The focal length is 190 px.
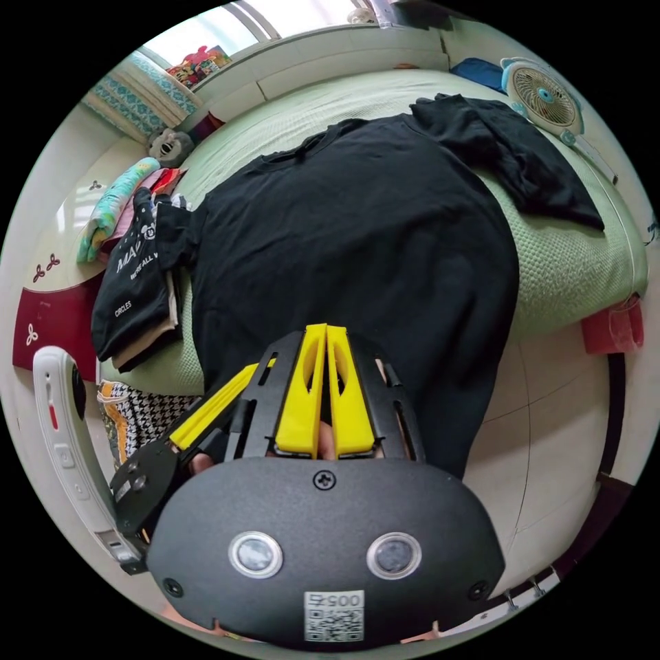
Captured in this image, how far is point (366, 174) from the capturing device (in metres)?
0.242

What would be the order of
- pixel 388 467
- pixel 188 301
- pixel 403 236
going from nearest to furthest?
pixel 388 467 → pixel 403 236 → pixel 188 301

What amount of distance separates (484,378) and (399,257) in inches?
6.49

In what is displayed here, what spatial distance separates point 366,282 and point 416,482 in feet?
0.651

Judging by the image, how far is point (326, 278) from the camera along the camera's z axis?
230 millimetres

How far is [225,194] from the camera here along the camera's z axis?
34.6cm

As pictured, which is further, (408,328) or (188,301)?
(188,301)

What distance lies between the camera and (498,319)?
6.37 inches

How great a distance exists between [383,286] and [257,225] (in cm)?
25.0

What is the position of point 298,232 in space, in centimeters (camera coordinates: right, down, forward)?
(-5.2, -15.0, 25.9)

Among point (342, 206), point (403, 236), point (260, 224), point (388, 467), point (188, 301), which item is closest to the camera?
point (388, 467)

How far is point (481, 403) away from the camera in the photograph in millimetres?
159

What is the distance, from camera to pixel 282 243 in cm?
26.5

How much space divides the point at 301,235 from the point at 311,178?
0.138 m

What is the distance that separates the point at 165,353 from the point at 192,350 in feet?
0.355

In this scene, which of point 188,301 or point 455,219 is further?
point 188,301

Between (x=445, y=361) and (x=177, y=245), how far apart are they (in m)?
0.523

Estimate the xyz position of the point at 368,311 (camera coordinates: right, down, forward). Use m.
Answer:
(0.039, -0.025, 0.209)

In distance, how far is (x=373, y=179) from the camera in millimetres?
236

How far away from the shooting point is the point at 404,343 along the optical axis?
18.8 cm

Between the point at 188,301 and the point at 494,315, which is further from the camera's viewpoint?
the point at 188,301

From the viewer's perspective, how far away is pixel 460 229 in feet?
0.581

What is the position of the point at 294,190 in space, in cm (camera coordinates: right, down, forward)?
(-7.0, -25.4, 28.3)
